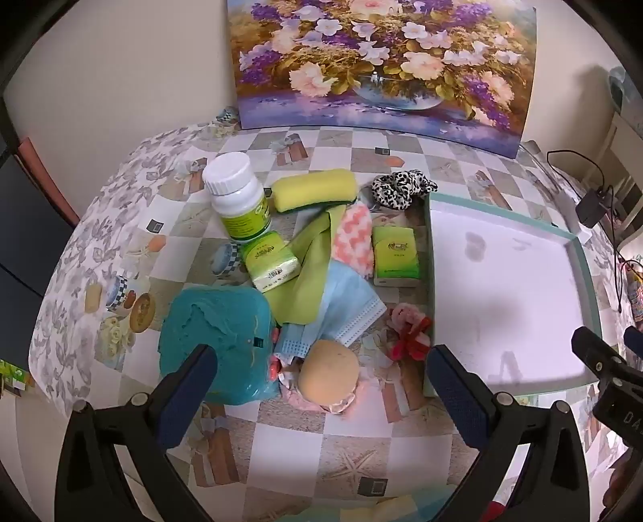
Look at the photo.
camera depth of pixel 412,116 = 366 millimeters
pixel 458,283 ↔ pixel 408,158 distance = 227 millimeters
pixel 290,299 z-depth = 197 millimeters
